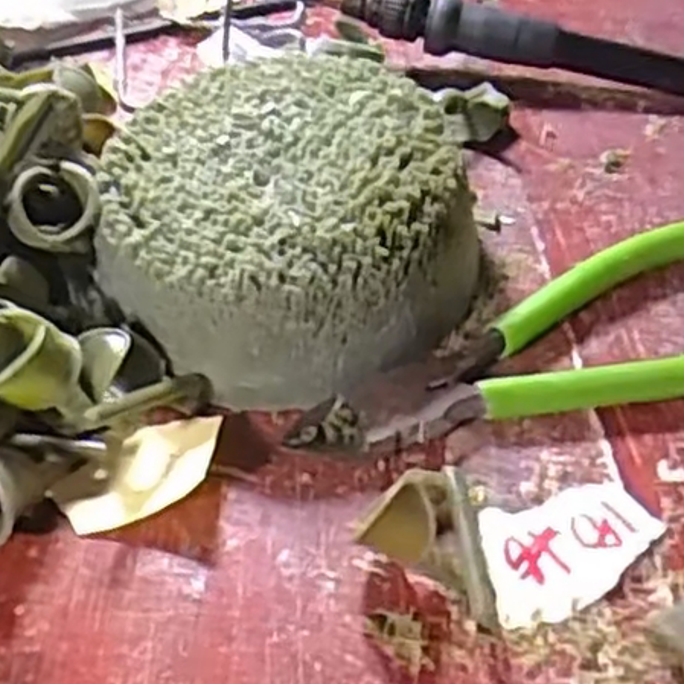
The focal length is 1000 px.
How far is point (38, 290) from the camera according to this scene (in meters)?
0.281

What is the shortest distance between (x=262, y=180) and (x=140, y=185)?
3.4cm

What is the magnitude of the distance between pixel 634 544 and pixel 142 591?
0.113 meters

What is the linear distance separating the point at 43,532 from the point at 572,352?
0.146 m

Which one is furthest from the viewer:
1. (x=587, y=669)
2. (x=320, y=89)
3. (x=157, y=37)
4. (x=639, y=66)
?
(x=157, y=37)

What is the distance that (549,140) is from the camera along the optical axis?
0.341 meters

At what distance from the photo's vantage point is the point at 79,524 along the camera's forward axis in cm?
25.0

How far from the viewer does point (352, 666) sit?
0.741ft

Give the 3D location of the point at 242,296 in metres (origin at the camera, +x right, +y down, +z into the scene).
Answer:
(-0.025, -0.011, 0.247)

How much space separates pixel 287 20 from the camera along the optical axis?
39.0 cm

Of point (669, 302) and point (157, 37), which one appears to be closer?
point (669, 302)

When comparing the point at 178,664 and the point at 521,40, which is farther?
the point at 521,40

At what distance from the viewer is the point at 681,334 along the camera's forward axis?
0.284 metres

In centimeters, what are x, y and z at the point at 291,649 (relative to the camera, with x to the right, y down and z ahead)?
(-1.1, 6.7, 22.9)

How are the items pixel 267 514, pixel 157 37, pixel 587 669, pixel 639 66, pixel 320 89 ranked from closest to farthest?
pixel 587 669
pixel 267 514
pixel 320 89
pixel 639 66
pixel 157 37

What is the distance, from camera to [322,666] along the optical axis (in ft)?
0.742

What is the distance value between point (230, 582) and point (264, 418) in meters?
0.046

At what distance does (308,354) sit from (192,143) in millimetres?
69

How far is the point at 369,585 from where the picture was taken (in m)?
0.237

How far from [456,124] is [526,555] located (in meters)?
0.157

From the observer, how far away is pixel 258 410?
27.0cm

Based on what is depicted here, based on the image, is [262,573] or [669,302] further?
[669,302]

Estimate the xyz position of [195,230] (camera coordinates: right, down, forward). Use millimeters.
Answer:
(-38, -29, 257)
